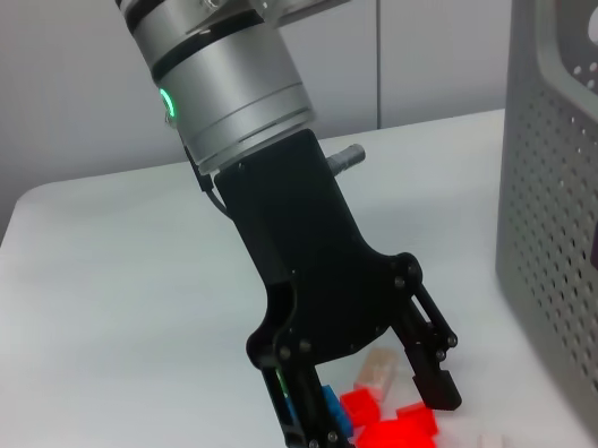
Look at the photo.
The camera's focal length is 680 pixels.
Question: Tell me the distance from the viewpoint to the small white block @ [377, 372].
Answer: about 376 mm

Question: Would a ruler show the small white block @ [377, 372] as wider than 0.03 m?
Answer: no

